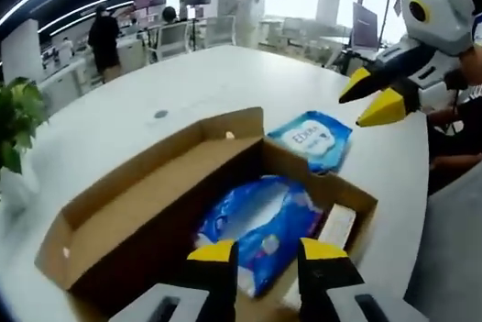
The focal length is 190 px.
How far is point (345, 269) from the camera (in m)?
0.074
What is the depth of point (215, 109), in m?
0.447
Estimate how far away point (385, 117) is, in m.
0.150
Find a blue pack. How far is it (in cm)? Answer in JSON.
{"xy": [314, 136], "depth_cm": 33.3}
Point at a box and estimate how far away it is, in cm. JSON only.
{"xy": [121, 238], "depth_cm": 12.1}
